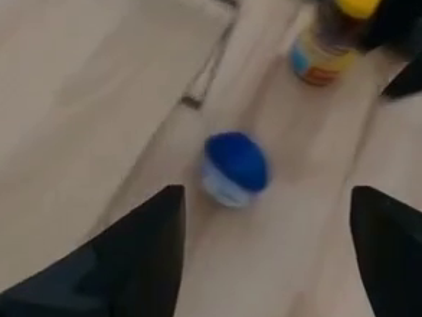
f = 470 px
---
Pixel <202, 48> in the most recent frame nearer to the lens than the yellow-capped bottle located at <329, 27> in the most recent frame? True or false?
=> True.
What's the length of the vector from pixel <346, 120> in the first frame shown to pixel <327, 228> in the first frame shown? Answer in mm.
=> 142
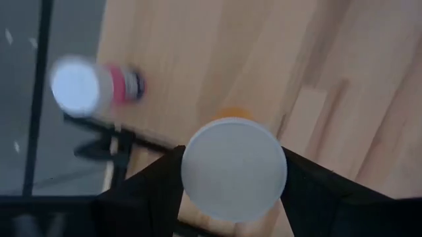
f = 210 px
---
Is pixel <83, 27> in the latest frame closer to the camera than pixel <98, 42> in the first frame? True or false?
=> False.
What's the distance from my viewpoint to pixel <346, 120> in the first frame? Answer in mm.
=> 567
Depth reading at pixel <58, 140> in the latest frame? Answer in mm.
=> 1319
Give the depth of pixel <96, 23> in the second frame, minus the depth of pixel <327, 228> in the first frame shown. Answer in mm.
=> 644
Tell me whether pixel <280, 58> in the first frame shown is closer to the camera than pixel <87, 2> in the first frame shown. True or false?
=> False.
